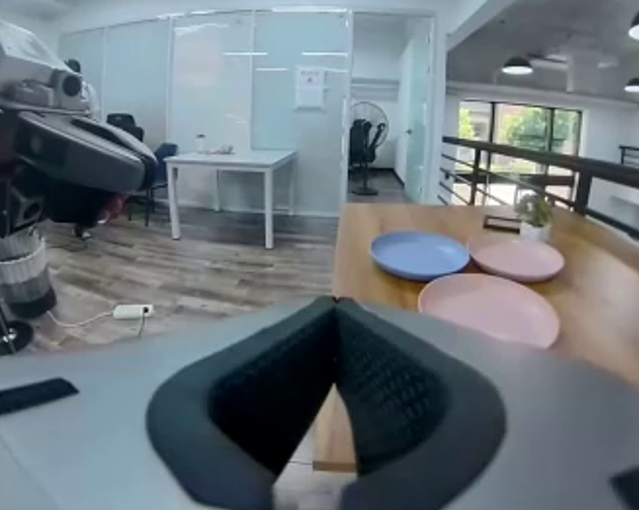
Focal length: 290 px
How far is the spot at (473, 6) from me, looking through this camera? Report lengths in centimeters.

169.6

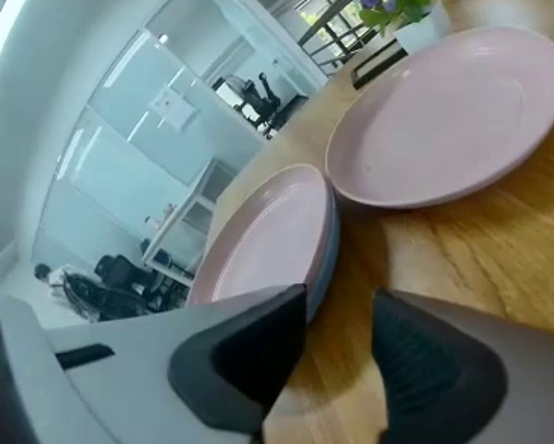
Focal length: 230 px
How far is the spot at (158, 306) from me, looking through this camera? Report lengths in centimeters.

314.1

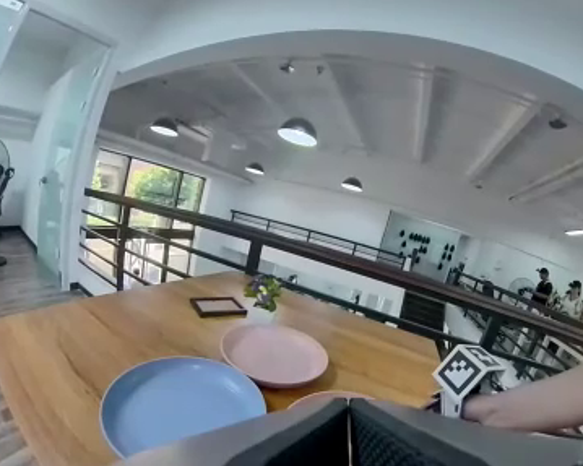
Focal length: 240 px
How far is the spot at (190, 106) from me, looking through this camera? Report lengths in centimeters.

509.0

